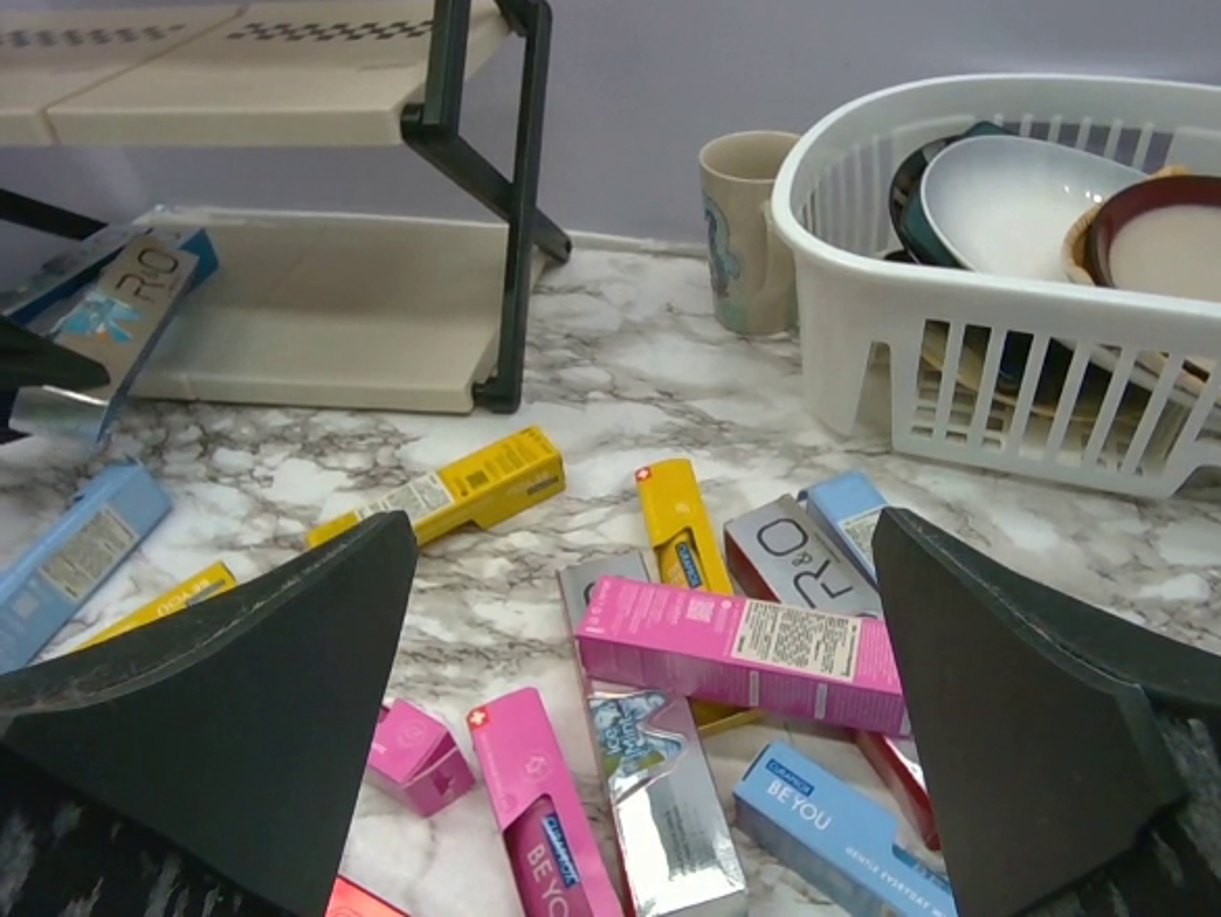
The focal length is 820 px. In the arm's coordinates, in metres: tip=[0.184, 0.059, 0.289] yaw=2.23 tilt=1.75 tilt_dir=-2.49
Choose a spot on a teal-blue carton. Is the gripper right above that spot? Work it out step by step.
Teal-blue carton: pixel (803, 813)
Where the gripper would land: below the image
Offset right in the image ≈ 0.047 m
Offset up in the image ≈ 0.057 m
Image right, in the arm's axes = (cos(yaw), sin(yaw)) = (cos(2.23), sin(2.23)) = (-0.612, 0.790)
Image up, in the arm's axes = (-sin(yaw), cos(yaw)) = (-0.790, -0.612)
Move = offset right · image right + offset up · image up = 0.047 · (-0.612, 0.790) + 0.057 · (-0.790, -0.612) = (-0.074, 0.002) m
Goal = tip + move = (0.184, 0.059) + (-0.074, 0.002) = (0.110, 0.061) m
Distance to move = √((-0.074)² + 0.002²) = 0.074 m
Lined up (within 0.02 m)? 0.074 ≥ 0.02, so no
